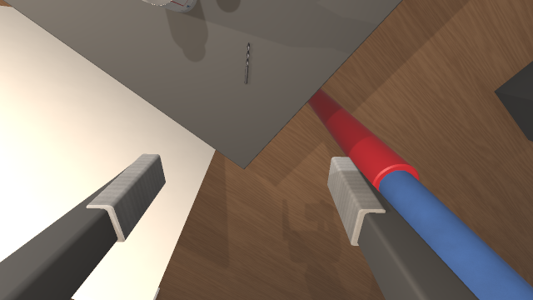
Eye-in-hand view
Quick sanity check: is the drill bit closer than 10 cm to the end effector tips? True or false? false
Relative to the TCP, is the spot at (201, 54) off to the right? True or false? false
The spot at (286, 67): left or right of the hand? right
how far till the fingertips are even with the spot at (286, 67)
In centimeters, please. 28.5 cm
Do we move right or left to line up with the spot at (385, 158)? right
